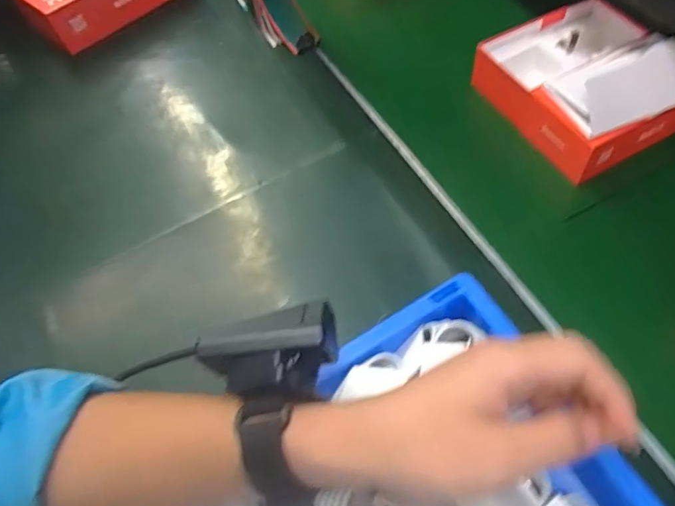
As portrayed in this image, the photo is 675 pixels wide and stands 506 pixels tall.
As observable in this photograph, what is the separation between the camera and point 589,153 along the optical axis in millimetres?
449

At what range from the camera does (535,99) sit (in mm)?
489

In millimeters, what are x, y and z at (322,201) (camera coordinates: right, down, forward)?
(-12, -51, 514)

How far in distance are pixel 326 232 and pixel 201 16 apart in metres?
0.375

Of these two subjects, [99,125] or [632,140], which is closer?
[632,140]

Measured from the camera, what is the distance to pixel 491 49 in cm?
54.9

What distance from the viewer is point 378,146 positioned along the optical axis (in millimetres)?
527

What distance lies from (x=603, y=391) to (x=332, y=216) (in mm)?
323

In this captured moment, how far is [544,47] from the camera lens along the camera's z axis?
549 millimetres

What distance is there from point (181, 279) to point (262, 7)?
1.159ft

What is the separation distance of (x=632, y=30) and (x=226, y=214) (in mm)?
478

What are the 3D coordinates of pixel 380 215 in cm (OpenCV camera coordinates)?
(4.4, -3.7, 50.5)

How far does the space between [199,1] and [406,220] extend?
440 mm

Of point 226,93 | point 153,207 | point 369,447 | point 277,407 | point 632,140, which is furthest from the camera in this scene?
point 226,93

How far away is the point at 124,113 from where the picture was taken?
2.046ft

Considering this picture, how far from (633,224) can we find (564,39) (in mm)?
237

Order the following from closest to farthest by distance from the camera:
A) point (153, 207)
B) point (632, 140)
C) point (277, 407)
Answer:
point (277, 407), point (632, 140), point (153, 207)

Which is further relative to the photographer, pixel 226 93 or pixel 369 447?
pixel 226 93

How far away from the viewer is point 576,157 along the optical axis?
46.2cm

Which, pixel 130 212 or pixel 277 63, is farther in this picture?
pixel 277 63

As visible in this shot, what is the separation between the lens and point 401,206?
505 mm

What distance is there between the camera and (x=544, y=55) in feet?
1.811

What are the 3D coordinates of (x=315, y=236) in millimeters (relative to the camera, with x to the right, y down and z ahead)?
(-18, -17, 508)
